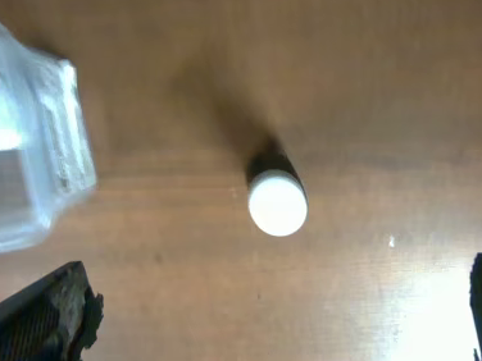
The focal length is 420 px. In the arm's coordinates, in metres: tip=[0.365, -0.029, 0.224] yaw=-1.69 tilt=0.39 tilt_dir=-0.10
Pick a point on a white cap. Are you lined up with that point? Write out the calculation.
White cap: at (277, 200)
Spot straight below the gripper: (266, 184)
Offset right in the picture ≈ 0.006 m
Offset up in the picture ≈ -0.008 m
Picture right, in the arm's axes = (cos(yaw), sin(yaw)) = (cos(-1.69), sin(-1.69)) = (-0.119, -0.993)
Picture up, in the arm's axes = (-sin(yaw), cos(yaw)) = (0.993, -0.119)
Move = offset right * picture right + offset up * picture up = 0.006 * (-0.119, -0.993) + (-0.008) * (0.993, -0.119) = (-0.009, -0.005) m
Target = tip + move = (0.365, -0.029) + (-0.009, -0.005) = (0.356, -0.034) m
Distance to move = sqrt((-0.009)^2 + (-0.005)^2) = 0.010 m
Lined up (within 0.02 m)? 0.010 < 0.02, so yes
